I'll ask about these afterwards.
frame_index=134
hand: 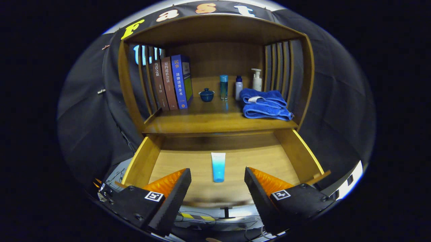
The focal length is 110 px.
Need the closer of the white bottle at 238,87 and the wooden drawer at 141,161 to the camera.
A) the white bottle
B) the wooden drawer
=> B
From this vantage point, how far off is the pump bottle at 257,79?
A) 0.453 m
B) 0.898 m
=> A
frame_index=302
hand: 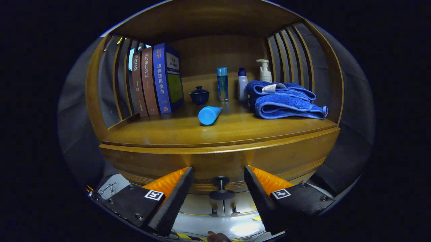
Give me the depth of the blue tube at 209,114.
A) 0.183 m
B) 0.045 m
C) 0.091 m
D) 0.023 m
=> A
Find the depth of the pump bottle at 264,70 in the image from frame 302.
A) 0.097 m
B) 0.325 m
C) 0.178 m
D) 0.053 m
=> B
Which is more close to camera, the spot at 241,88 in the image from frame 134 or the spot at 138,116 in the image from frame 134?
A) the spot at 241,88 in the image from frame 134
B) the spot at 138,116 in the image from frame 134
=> B
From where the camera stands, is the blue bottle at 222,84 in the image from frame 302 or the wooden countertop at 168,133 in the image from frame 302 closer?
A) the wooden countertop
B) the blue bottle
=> A
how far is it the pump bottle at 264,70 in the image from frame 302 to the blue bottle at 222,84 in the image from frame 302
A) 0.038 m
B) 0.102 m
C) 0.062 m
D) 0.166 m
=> D
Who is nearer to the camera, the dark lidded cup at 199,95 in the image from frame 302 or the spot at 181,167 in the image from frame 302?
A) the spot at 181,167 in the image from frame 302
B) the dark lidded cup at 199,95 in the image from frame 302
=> A
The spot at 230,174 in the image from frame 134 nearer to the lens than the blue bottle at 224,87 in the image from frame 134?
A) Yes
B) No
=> A
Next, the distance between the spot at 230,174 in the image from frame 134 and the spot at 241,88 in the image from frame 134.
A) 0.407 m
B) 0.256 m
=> A
